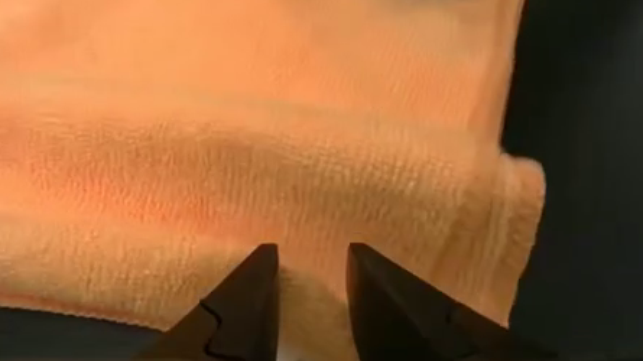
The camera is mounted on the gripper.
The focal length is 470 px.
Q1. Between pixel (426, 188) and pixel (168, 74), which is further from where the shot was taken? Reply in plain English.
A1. Pixel (168, 74) is the more distant one.

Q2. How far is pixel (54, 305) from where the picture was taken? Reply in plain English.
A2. It's 115 mm away.

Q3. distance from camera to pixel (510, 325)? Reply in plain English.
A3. 128 mm, roughly.

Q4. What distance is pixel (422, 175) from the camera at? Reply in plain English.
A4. Roughly 122 mm.

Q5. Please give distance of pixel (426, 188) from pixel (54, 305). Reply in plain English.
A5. Roughly 101 mm in a straight line.

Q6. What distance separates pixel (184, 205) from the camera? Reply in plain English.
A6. Somewhere near 127 mm.

